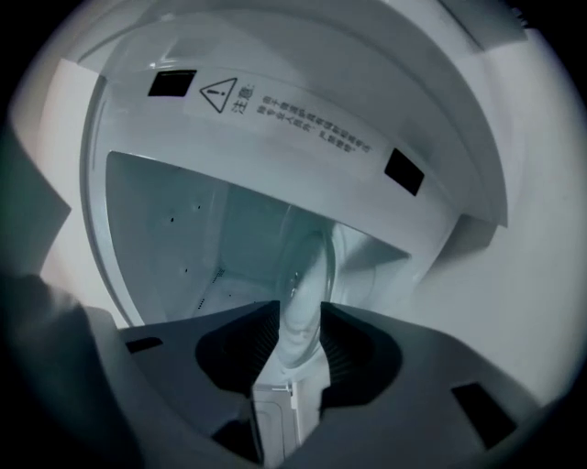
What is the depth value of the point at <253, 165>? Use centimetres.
4.4cm
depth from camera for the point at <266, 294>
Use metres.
0.353m
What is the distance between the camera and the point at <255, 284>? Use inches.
14.4in
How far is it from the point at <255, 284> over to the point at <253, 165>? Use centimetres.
37.5cm
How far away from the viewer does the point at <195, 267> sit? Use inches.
9.1in
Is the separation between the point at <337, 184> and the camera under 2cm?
No
